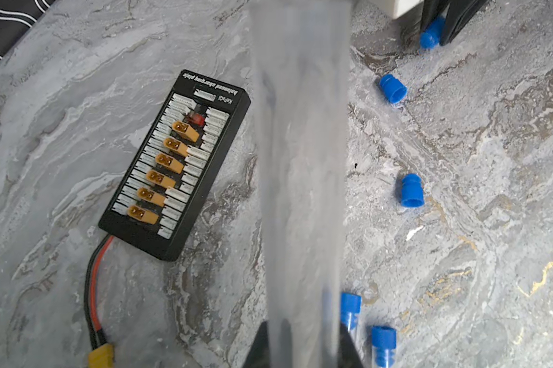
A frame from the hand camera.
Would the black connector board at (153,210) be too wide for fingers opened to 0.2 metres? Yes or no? no
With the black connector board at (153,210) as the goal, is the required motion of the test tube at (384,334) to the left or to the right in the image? left
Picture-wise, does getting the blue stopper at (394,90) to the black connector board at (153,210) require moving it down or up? down
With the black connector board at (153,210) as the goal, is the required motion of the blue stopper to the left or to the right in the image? left
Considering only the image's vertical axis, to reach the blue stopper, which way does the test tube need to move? up
